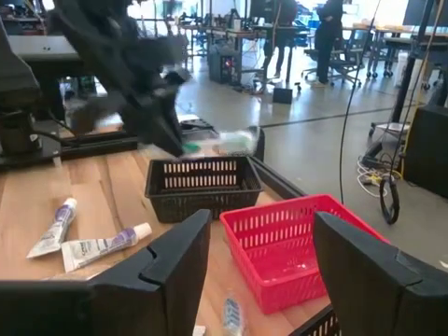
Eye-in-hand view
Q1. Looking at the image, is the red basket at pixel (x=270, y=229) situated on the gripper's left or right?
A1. right

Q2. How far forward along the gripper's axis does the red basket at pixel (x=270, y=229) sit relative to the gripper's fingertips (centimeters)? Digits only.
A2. 22.7

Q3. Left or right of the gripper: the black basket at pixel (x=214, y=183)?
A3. left

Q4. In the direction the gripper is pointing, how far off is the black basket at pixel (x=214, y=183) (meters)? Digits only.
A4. 0.361

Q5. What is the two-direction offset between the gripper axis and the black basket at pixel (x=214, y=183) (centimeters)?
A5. left 5.3, down 14.1

